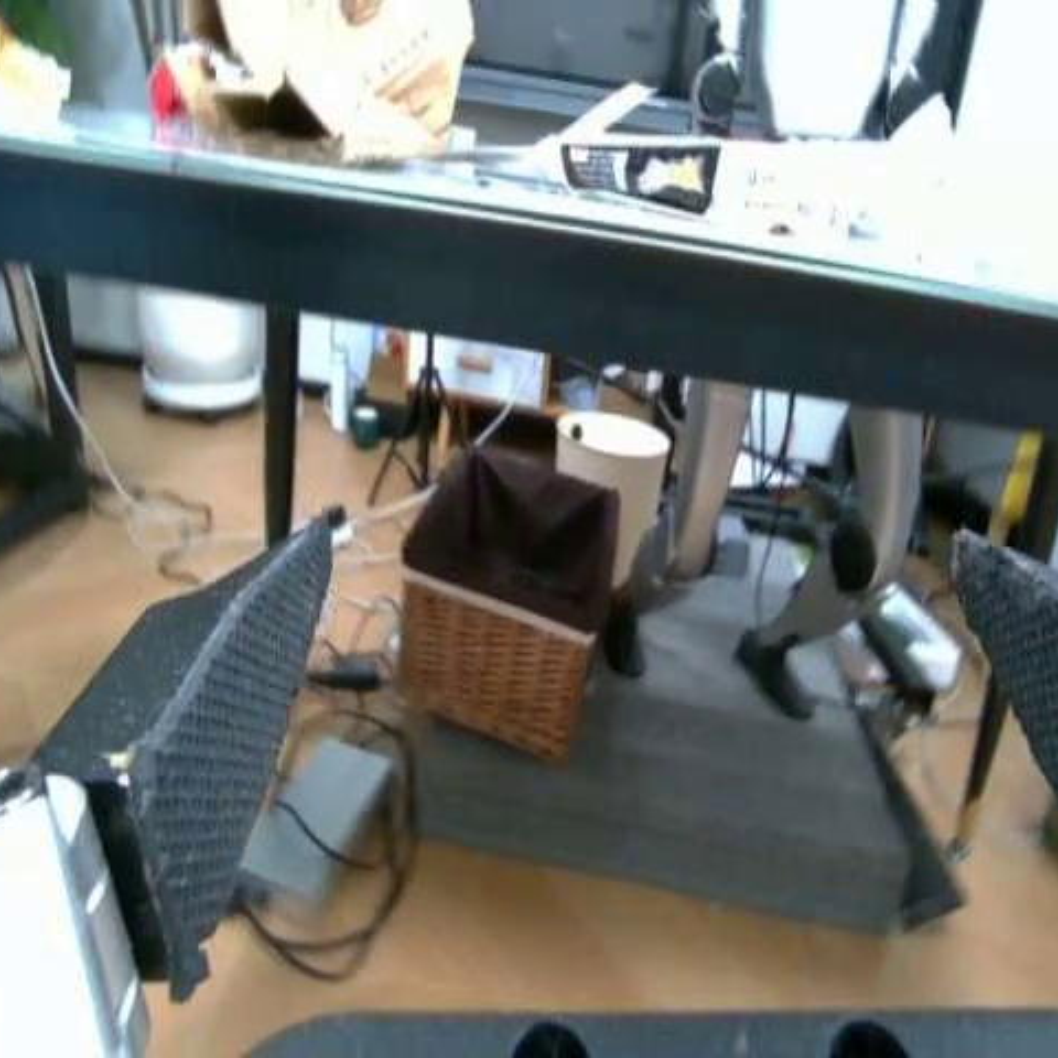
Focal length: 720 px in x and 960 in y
How far does the wicker basket at (492,666) extend at its longest? Answer in a sentence.
It comes to about 28.3 centimetres.
Estimate depth: the wicker basket at (492,666). Tell me briefly.
110.4 centimetres from the camera.
